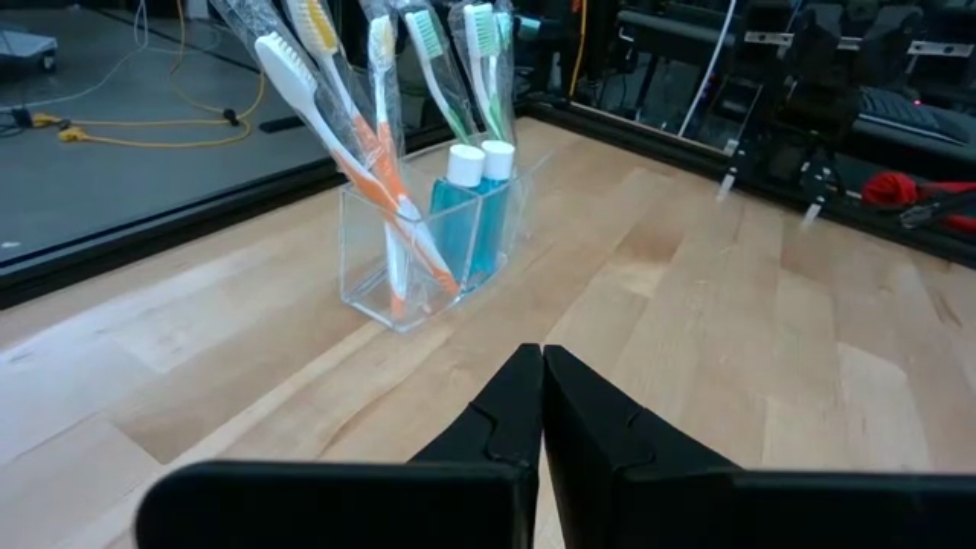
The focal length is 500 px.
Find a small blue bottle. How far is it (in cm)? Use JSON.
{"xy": [452, 226], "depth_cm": 30.7}
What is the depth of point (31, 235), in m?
1.627
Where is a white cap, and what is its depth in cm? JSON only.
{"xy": [465, 160], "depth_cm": 30.5}
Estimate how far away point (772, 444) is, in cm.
28.2
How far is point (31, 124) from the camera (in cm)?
226.4
